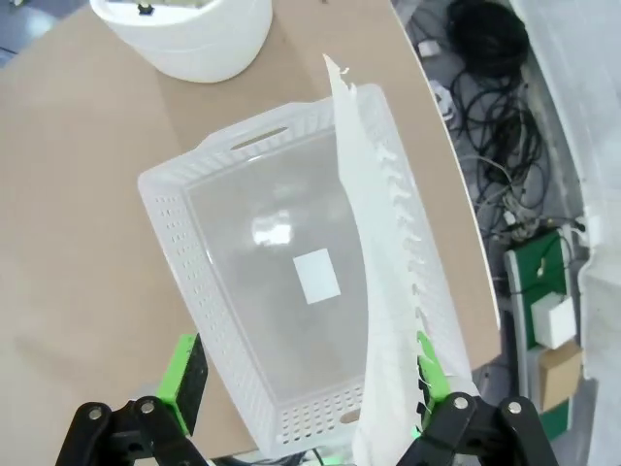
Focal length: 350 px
1. Tell me the distance from the viewpoint to the spot at pixel (x=78, y=424). Answer in a sentence.
In this image, the depth of the spot at pixel (x=78, y=424) is roughly 0.074 m.
2. What's the depth of the spot at pixel (x=586, y=370) in this frame? Answer in a sentence.
The spot at pixel (x=586, y=370) is at a depth of 1.237 m.
3. What depth would a depth sensor at the camera report for the spot at pixel (x=102, y=417)? Answer in a sentence.
In this image, the depth of the spot at pixel (x=102, y=417) is roughly 0.078 m.
4. Say the depth of the spot at pixel (x=517, y=290). Answer in a sentence.
In this image, the depth of the spot at pixel (x=517, y=290) is roughly 1.093 m.
5. I'd like to know which is nearer the camera: the spot at pixel (x=605, y=203) or the spot at pixel (x=12, y=148). Answer in a sentence.
The spot at pixel (x=605, y=203) and the spot at pixel (x=12, y=148) differ in depth, and the closer of them is the spot at pixel (x=12, y=148).
6. How far is the spot at pixel (x=255, y=243) from where the picture was taken? Answer in a sentence.
The camera sees the spot at pixel (x=255, y=243) at a depth of 0.346 m.
7. I want to know how far the spot at pixel (x=12, y=148) is from the spot at pixel (x=102, y=417). Answer in a sentence.
The direct distance between the spot at pixel (x=12, y=148) and the spot at pixel (x=102, y=417) works out to 0.439 m.
